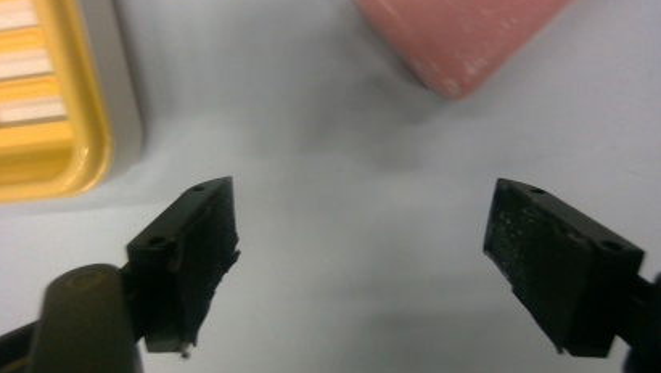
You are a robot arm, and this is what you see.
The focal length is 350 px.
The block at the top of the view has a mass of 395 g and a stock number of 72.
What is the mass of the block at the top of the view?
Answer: 395 g
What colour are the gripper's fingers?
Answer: The gripper's fingers are black.
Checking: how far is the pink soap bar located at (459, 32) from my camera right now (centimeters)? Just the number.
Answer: 10.4
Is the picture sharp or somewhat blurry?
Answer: The picture is somewhat blurry, with soft edges on the objects.
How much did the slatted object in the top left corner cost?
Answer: The photo doesn't show what it cost, so I can't tell.
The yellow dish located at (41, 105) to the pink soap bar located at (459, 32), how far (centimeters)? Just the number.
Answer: 15.5
